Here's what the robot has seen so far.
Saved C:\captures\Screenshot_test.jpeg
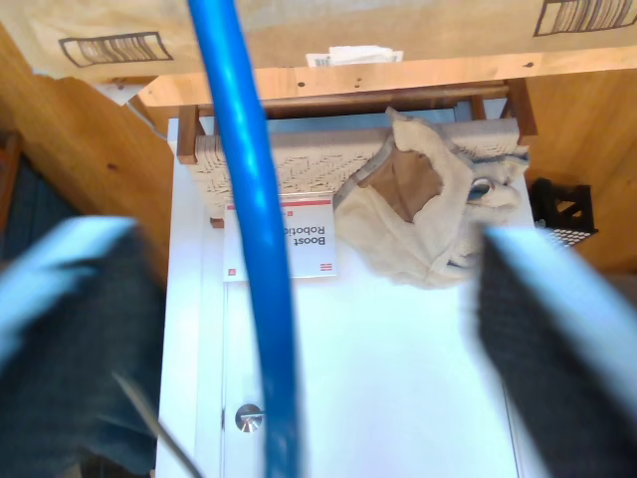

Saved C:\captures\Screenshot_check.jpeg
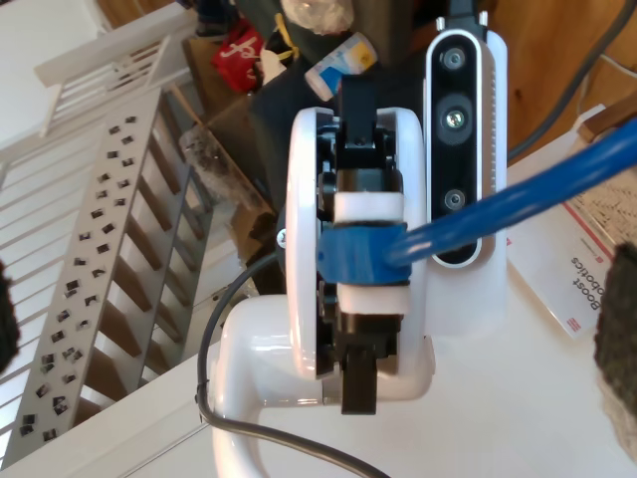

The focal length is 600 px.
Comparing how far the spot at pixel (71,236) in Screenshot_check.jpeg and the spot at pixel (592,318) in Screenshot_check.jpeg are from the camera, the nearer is the spot at pixel (592,318) in Screenshot_check.jpeg.
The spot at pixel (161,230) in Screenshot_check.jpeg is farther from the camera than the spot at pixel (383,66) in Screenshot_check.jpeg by 2.28 m.
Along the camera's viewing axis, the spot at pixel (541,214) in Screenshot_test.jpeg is 2.56 m out.
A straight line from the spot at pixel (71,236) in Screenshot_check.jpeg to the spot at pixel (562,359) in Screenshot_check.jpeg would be 2.90 m long.
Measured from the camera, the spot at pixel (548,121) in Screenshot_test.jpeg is 2.18 m away.
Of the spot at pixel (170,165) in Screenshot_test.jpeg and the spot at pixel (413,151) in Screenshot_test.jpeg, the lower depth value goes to the spot at pixel (413,151) in Screenshot_test.jpeg.
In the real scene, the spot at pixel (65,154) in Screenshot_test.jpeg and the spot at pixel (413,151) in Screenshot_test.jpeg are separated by 1.40 m, point to point.
